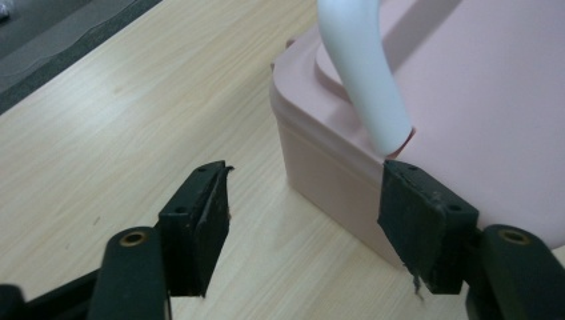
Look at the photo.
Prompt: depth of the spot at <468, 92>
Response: 138 millimeters or so.

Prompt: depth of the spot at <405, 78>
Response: 143 millimeters or so.

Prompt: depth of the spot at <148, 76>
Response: 355 millimeters or so.

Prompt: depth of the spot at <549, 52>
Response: 144 millimeters or so.

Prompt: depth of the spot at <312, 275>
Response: 246 millimeters or so.

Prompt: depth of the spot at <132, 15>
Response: 1334 millimeters or so.

